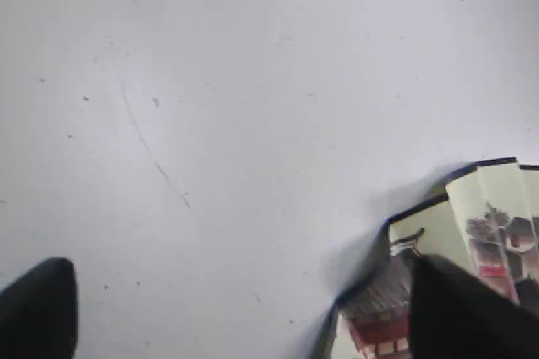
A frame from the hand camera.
**Estimate the left/right move needed to align the gripper with the fan seen at (511, 217). Give it in cm. Leave out the unit. Use signs: + is left.**
-17.4

**Distance of the fan seen at (511, 217) from the lens? Give it in cm. Leave out the unit.**
37.2

